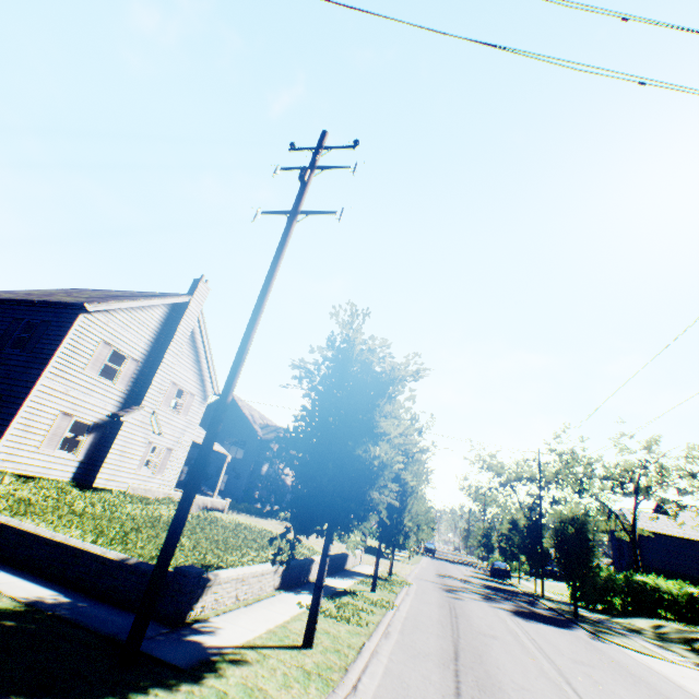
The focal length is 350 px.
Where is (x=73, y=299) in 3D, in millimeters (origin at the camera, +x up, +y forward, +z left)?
(2366, 16641, 13130)

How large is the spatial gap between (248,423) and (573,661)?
32.9 m

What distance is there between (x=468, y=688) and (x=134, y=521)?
13429mm

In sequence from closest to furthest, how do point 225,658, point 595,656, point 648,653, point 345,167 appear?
point 225,658 < point 345,167 < point 595,656 < point 648,653

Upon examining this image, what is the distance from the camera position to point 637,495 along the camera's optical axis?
3067 centimetres

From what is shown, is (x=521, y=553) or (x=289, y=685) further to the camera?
(x=521, y=553)

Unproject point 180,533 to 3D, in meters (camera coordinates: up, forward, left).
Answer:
(-2.95, 5.61, 2.71)

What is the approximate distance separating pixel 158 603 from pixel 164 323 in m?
15.9

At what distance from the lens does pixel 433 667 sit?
25.5 feet

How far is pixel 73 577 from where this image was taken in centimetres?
748

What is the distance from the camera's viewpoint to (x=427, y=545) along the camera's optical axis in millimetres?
56125

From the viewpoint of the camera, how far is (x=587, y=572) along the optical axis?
2098cm

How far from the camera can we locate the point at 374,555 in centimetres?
3117

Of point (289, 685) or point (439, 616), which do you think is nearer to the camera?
point (289, 685)

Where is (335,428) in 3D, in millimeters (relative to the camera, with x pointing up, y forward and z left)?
(-1812, 7996, 312)

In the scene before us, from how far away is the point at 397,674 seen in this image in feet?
22.9

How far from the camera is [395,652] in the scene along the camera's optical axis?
821 cm

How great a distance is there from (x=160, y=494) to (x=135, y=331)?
31.5 feet

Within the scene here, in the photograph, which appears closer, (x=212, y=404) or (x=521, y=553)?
(x=521, y=553)

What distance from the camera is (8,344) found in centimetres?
1543

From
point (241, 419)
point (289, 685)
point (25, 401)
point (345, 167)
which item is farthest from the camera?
point (241, 419)

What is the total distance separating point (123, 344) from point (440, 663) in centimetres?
1797

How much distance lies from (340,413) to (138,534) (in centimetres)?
1109
